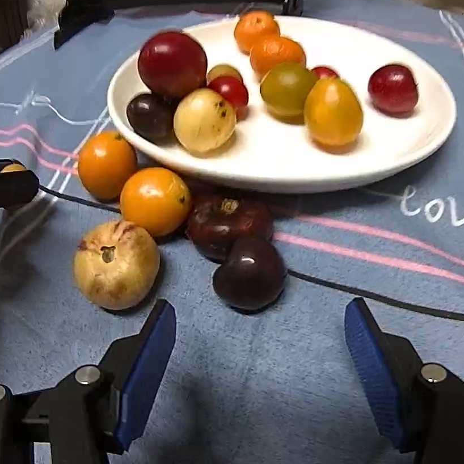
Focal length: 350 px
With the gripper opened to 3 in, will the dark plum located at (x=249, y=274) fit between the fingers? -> Yep.
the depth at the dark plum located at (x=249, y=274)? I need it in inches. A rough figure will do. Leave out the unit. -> 5
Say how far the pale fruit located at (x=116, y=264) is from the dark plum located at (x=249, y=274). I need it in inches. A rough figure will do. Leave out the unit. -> 2
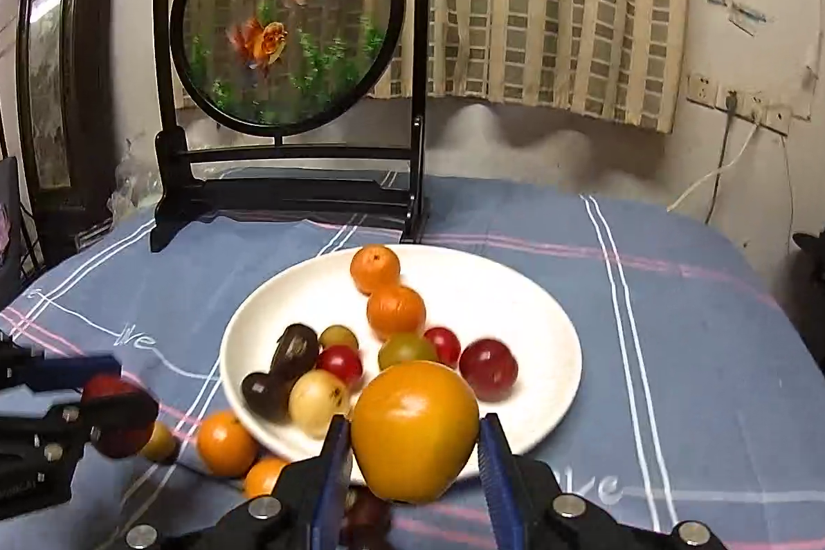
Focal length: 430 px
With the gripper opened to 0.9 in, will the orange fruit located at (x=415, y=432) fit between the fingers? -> Nope.
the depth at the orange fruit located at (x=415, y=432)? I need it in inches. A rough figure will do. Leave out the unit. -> 4
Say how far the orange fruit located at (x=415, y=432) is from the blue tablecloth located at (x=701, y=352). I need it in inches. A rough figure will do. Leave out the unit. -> 12
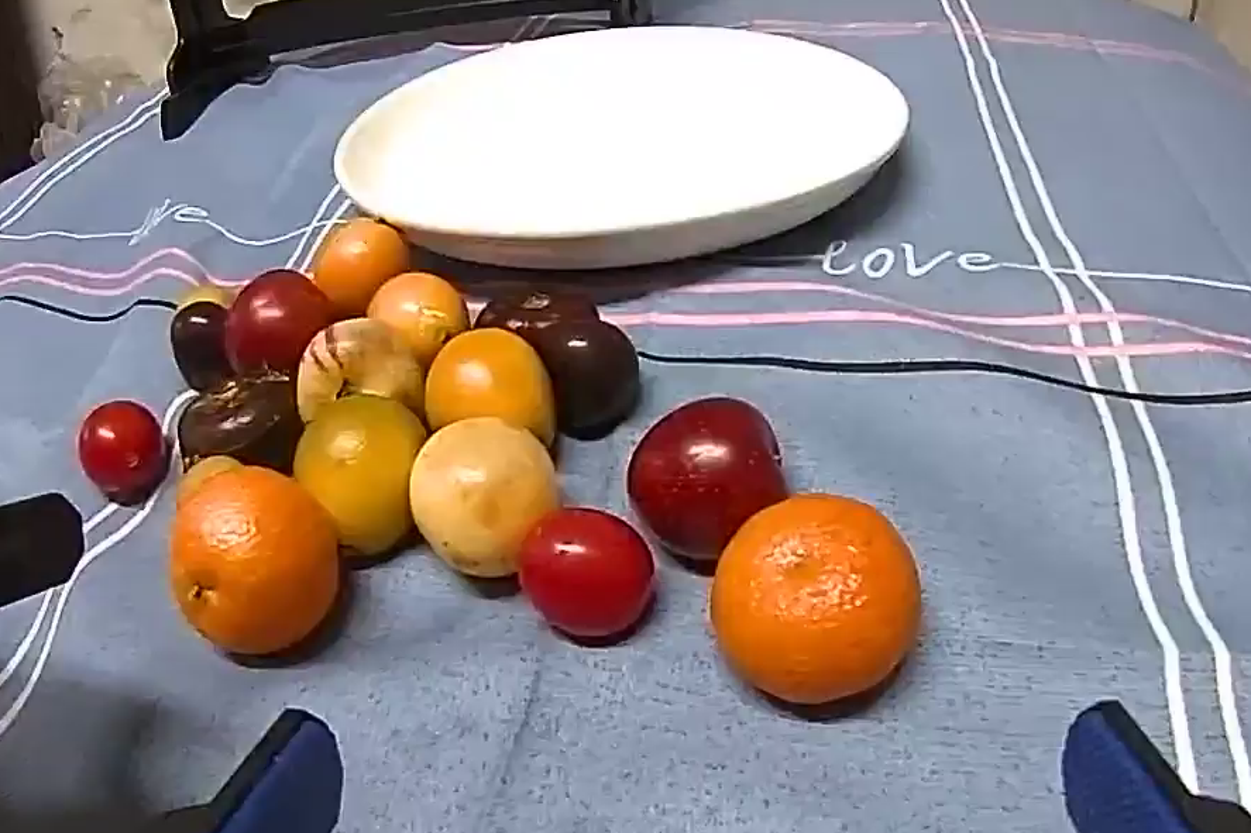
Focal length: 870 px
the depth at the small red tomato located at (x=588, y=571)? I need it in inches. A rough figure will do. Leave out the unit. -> 7
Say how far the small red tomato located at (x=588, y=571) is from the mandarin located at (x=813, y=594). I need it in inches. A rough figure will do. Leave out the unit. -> 2
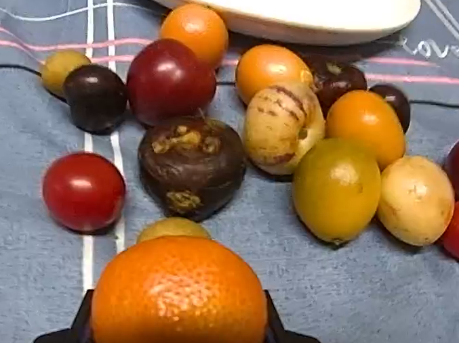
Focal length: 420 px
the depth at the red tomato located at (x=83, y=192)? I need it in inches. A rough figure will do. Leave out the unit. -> 6
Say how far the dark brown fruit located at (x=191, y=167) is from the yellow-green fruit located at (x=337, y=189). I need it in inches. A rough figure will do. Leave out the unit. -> 2
